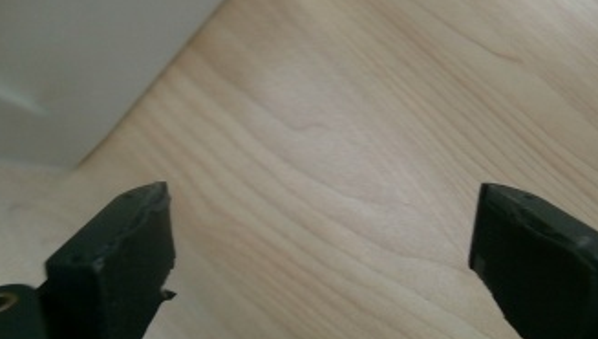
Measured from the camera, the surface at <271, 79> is 19.5 cm away.
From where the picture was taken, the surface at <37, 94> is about 13.2 cm away.
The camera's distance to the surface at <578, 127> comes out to 20.8 cm.
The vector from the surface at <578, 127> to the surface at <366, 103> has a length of 11.2 cm.
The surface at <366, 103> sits 19.8 cm from the camera.
